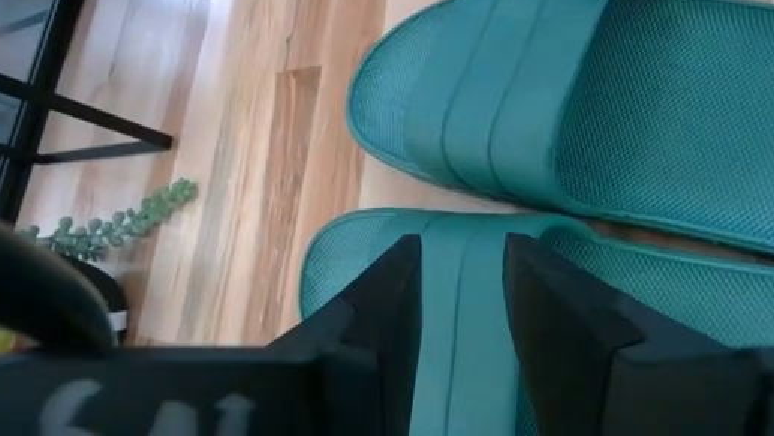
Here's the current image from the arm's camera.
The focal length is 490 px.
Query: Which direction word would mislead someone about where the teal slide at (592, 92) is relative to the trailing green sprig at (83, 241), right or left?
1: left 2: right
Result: 1: left
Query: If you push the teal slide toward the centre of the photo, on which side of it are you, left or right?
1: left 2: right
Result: 2: right
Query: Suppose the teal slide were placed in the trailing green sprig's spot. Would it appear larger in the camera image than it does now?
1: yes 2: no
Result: 2: no
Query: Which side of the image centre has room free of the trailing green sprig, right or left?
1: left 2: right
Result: 2: right
